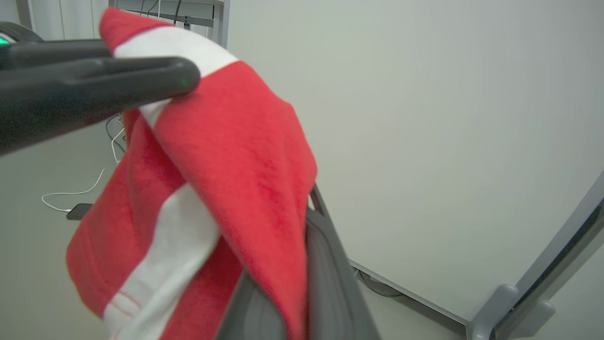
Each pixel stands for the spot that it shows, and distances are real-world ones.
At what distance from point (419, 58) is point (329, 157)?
32.0cm

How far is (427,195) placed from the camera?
56.1 cm

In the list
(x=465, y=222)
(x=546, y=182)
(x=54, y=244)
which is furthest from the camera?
(x=54, y=244)

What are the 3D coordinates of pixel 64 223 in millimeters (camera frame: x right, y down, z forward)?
(-783, 181, 736)

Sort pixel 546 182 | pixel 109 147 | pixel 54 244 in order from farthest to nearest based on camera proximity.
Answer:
pixel 109 147 → pixel 54 244 → pixel 546 182

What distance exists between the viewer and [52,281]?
1.846ft

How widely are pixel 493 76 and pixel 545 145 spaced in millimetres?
166

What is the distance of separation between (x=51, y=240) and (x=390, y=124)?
3.415ft

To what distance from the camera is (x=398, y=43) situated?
49.7cm

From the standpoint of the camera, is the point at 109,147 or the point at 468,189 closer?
the point at 468,189

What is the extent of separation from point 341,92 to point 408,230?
15.93 inches

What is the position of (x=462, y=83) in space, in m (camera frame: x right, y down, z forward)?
(0.333, -0.175, 0.462)

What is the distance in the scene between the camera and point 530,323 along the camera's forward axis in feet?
1.689

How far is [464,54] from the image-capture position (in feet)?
1.465

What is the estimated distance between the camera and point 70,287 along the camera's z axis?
22.04 inches

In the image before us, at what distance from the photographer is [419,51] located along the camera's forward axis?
48.3 centimetres

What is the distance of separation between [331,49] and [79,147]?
54.96 inches

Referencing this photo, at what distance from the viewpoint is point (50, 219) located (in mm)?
736

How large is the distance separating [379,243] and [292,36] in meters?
0.624

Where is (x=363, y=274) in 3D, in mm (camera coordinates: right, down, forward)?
(212, 356, 772)

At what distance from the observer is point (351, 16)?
0.528m

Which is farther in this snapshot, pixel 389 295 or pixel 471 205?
pixel 389 295

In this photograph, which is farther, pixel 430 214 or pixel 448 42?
pixel 430 214
